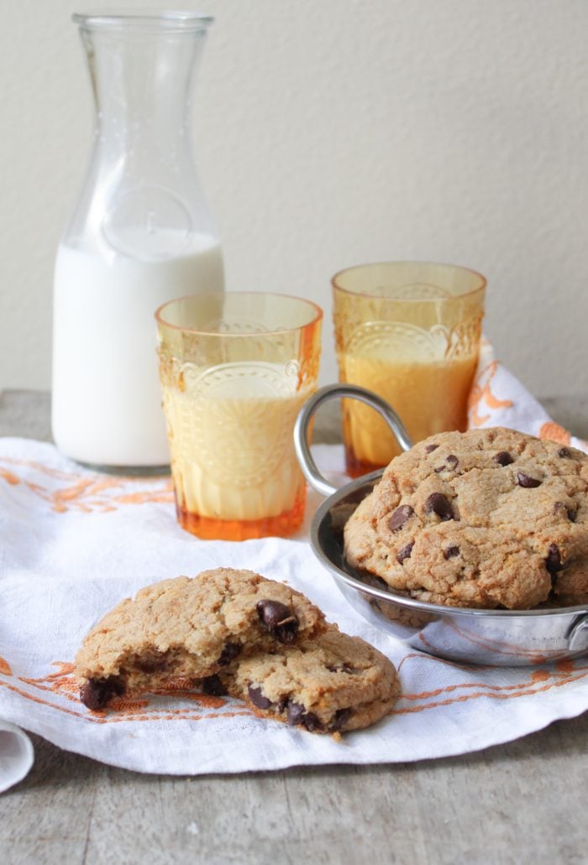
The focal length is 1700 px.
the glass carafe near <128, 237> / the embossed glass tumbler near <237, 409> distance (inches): 4.5
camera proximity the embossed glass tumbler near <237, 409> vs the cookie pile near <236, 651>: cookie pile
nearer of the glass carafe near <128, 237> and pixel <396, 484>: pixel <396, 484>
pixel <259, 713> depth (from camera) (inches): 24.9
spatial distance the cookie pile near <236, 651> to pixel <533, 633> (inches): 4.4
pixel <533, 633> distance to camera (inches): 25.2
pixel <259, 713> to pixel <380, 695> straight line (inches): 1.8
